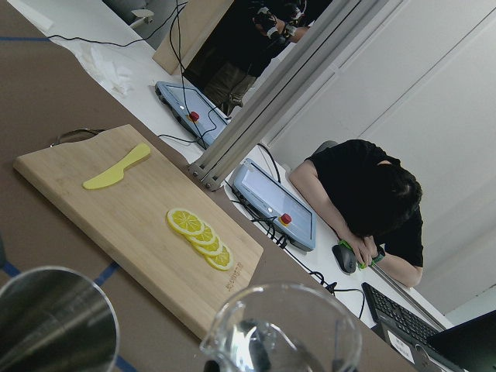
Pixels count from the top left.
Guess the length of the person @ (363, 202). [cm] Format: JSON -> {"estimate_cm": 57.4}
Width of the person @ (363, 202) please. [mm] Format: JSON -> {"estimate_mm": 329}
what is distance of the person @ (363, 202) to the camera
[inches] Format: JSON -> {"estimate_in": 49.1}
